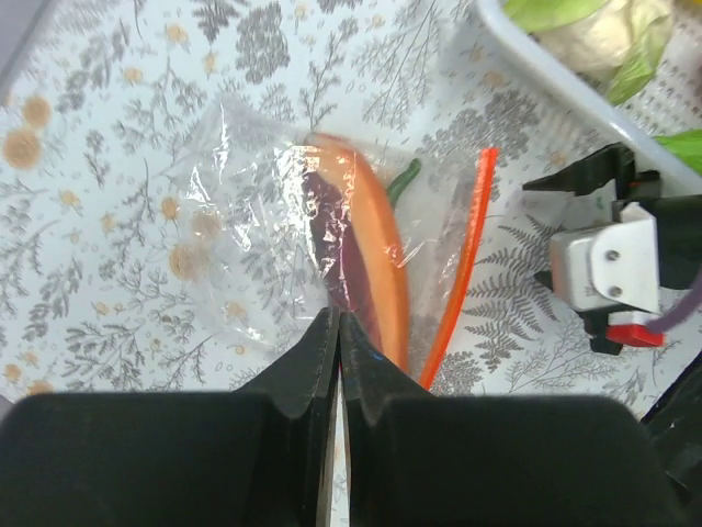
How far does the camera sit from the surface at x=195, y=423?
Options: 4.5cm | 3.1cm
3.1cm
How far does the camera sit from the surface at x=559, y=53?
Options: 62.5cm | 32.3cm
32.3cm
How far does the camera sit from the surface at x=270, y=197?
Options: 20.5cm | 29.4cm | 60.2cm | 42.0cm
42.0cm
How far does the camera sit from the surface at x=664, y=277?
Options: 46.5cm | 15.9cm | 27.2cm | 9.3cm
27.2cm
